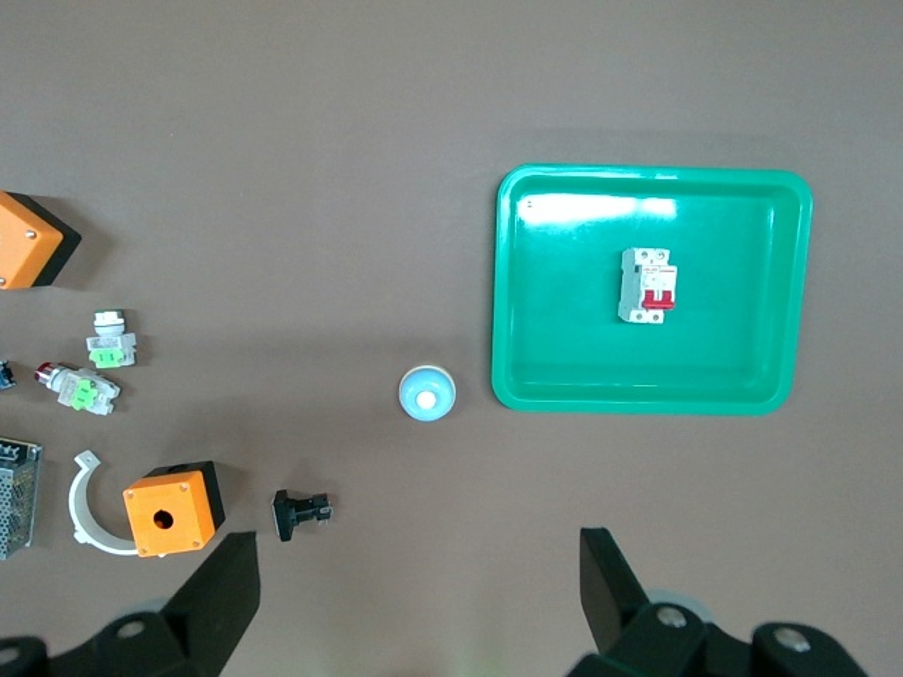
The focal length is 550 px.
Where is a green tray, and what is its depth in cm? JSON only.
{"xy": [731, 226], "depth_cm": 60.4}
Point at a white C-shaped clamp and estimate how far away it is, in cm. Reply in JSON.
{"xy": [89, 532], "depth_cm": 63.3}
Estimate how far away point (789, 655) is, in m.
0.091
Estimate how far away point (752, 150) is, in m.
0.590
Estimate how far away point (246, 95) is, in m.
0.578
